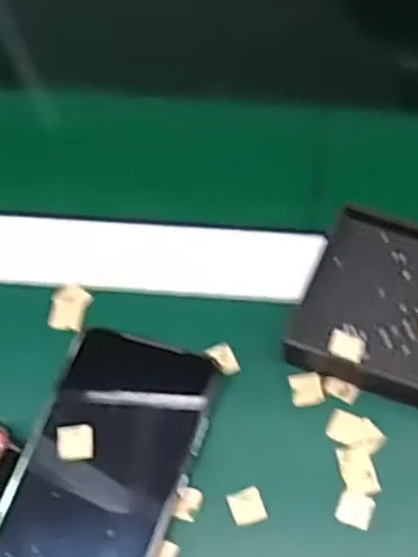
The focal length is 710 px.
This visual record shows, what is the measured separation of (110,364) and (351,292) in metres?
0.129

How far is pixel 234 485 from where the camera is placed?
1.116 feet

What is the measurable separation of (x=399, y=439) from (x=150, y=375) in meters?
0.131

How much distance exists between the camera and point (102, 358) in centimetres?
37.5

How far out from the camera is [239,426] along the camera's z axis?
1.159 feet

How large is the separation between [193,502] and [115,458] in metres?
0.043

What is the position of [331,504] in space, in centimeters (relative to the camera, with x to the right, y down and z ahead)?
(5.8, 10.8, 32.8)

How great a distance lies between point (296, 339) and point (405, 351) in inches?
2.18

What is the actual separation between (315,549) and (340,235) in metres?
0.165

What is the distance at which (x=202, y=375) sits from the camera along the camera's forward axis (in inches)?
14.62

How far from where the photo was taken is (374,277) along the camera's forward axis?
0.374 m

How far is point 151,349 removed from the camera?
376 mm

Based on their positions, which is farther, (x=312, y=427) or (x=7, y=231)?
(x=7, y=231)

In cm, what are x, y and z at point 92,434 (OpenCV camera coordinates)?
(-5.7, 7.6, 35.1)

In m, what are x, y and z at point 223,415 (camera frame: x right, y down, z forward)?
(0.007, 0.069, 0.357)

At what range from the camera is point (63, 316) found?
40.4cm

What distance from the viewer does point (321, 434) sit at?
0.346 meters

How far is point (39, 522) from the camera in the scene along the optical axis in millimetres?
334

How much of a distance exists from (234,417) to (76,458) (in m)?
0.079
